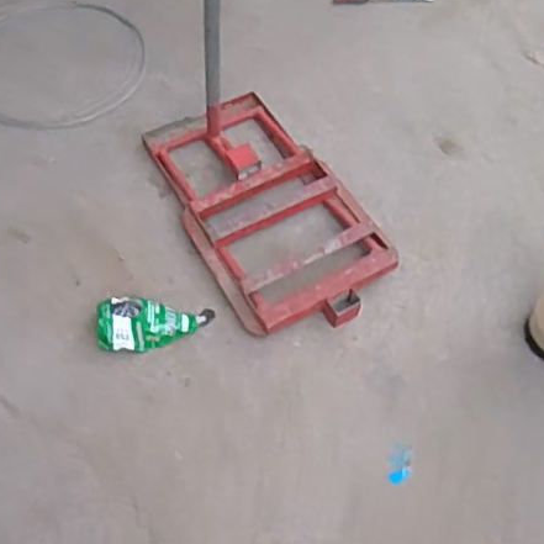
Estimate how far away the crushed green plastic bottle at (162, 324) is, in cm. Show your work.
Opposite edges: (95, 313), (213, 319)
True size ≈ 22.5 cm
Size in the image = √((213 - 95)² + (319 - 313)²) = 118 px
Focal length ≈ 690 px
Depth = focal length · true size / size in the image = 690 · 22.5 / 118 = 131.6 cm
